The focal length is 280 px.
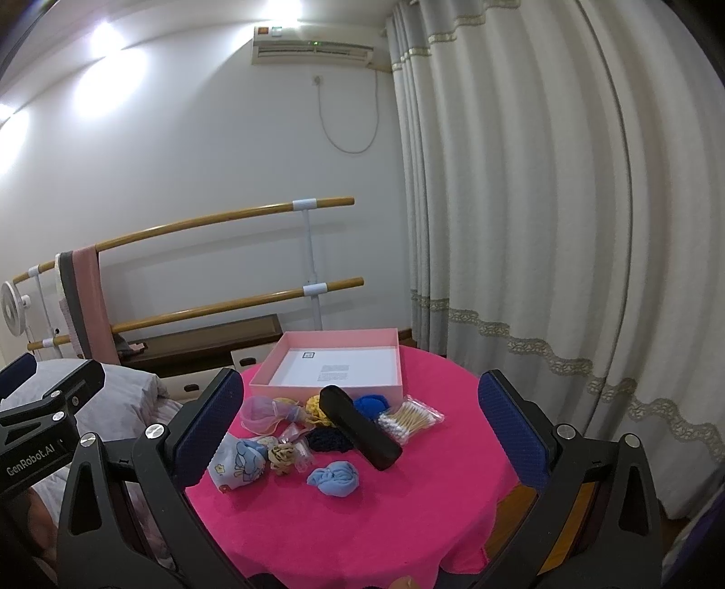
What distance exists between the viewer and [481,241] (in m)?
1.253

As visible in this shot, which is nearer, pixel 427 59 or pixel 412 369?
pixel 412 369

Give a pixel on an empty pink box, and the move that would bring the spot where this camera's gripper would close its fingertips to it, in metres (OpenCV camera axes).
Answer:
[335, 365], offset (-0.055, 0.131, 0.491)

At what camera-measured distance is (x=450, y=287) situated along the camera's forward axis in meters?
1.559

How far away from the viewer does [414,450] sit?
0.366 meters

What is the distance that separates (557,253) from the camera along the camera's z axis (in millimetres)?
901

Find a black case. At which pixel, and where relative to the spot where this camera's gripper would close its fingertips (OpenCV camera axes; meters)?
[358, 428], offset (-0.002, 0.142, 0.205)

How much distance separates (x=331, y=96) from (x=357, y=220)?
35.79 inches

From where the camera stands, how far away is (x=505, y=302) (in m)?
1.246

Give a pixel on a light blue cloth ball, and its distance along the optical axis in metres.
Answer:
(334, 479), 0.291 metres

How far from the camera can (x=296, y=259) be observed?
1.764 metres

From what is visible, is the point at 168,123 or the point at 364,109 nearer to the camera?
the point at 168,123

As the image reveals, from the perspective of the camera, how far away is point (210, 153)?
54.73 inches

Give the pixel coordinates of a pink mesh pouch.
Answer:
(263, 413)

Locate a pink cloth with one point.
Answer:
[363, 508]

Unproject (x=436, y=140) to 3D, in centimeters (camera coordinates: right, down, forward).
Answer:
(43.3, -85.4, 138.1)

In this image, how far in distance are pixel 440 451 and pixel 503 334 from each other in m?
1.125

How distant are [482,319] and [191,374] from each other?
1630 mm

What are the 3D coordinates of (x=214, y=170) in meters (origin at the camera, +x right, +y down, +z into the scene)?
(-0.883, -0.737, 1.429)

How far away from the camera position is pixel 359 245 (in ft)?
6.269

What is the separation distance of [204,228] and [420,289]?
1428mm

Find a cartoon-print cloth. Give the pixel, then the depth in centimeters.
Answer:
[238,465], 28.9 centimeters

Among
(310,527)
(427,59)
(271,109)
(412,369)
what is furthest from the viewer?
(271,109)
